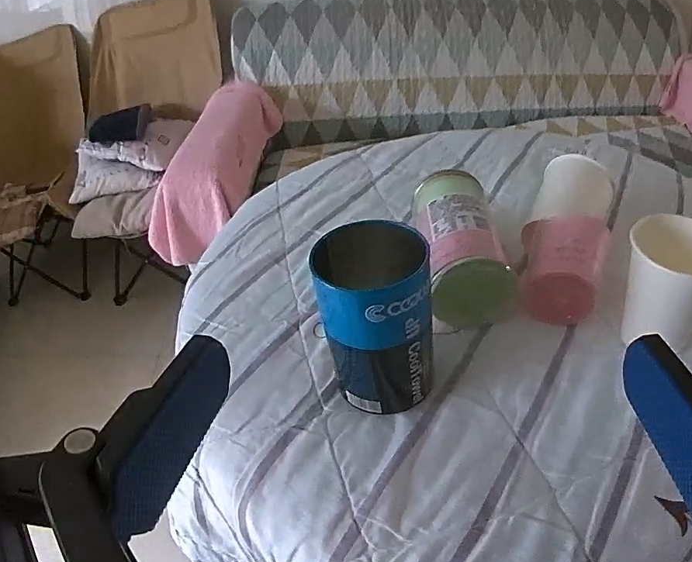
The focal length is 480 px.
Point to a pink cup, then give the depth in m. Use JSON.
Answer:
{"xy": [562, 263], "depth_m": 0.307}

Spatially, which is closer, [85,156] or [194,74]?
[85,156]

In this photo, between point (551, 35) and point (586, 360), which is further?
point (551, 35)

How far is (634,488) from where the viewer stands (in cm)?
22.1

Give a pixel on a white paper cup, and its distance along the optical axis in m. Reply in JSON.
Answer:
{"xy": [673, 275], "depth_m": 0.232}

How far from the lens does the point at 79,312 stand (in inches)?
60.01

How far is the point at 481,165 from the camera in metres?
0.520

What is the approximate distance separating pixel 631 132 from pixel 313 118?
3.326 feet

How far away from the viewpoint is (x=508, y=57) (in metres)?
1.305

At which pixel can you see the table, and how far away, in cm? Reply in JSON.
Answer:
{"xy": [473, 504], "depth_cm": 23.9}

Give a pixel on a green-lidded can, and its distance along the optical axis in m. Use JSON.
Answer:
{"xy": [464, 252], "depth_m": 0.312}

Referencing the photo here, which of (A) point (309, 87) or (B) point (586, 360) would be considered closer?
(B) point (586, 360)

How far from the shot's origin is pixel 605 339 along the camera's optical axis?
0.309m

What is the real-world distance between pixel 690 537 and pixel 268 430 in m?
0.262

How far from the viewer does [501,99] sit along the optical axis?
1.359 metres

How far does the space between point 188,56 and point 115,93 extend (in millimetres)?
314

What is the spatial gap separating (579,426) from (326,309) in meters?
0.170

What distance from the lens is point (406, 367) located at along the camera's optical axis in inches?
10.64

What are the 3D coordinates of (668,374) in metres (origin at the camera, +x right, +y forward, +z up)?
(0.066, 0.083, -0.023)

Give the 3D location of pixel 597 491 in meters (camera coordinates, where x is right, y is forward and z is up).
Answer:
(0.135, 0.227, -0.127)

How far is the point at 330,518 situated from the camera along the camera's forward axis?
0.247 meters

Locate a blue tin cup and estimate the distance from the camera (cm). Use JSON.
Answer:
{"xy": [372, 315], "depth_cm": 24.2}

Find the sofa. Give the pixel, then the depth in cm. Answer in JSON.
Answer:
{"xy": [457, 63], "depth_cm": 131.9}
